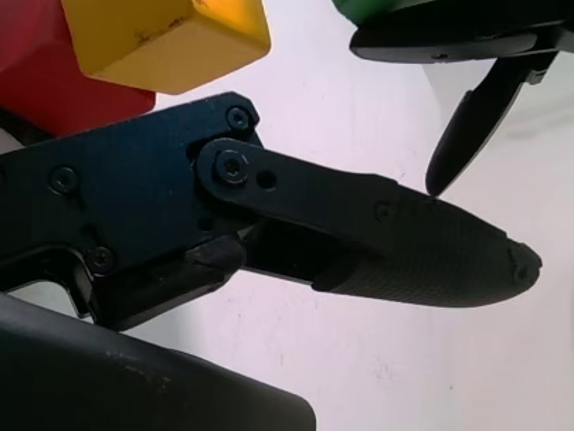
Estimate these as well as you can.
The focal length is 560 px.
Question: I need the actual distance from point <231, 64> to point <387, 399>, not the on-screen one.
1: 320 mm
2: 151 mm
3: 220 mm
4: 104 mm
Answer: 1

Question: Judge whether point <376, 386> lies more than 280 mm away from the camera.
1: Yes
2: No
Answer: 1

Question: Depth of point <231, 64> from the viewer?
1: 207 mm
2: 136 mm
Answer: 1

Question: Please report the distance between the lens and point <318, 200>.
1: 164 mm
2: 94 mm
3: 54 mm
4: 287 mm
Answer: 2

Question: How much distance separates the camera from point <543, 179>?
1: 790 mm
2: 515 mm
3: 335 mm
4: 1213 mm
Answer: 1

